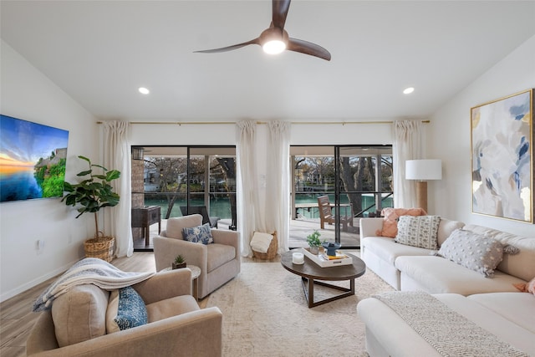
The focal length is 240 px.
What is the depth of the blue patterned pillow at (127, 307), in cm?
141.8
